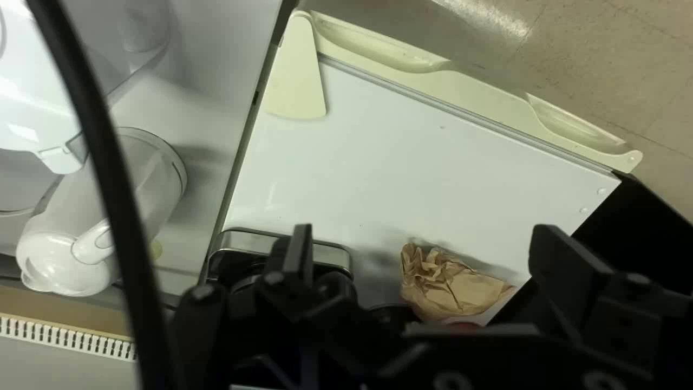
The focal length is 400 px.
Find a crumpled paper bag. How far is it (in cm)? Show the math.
Pixel: (455, 287)
Edge pixels: (400, 265), (485, 311)
Size in pixels = sqrt((485 - 400)^2 + (311 - 265)^2) = 97 px
True size: about 13.6 cm
Distance from the camera = focal length * true size / size in pixels = 400 * 13.6 / 97 = 56.1 cm
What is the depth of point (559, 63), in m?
1.154
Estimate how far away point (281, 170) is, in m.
0.524
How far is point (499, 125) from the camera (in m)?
0.483
